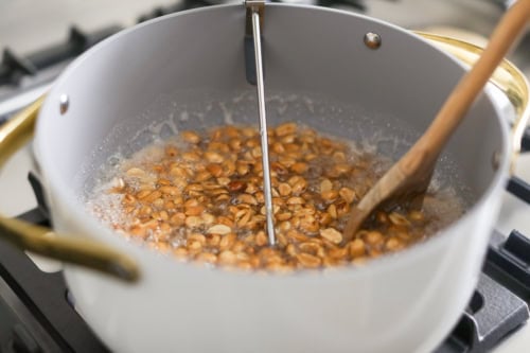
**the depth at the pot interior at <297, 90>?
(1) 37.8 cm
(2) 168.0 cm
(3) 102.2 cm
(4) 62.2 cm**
(4) 62.2 cm

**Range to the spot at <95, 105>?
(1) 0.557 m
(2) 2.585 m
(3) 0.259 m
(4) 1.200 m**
(1) 0.557 m

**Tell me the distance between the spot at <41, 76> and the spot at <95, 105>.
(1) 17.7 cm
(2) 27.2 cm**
(1) 17.7 cm

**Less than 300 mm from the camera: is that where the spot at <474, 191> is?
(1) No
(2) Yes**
(1) No

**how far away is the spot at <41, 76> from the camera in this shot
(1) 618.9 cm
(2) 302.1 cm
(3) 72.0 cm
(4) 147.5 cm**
(3) 72.0 cm

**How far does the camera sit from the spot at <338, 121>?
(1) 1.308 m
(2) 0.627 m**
(2) 0.627 m

